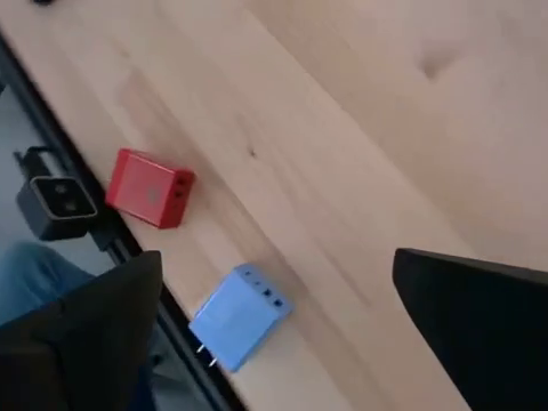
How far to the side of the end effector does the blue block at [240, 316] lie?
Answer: left by 0.015m
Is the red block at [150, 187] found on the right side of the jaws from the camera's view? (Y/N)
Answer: N
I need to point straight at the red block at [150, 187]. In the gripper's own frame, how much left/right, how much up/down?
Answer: left by 0.082m, down by 0.028m
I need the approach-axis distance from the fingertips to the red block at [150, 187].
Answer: 0.162m
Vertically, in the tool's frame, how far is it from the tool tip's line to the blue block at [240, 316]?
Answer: down by 0.097m
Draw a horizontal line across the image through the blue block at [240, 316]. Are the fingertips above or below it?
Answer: above
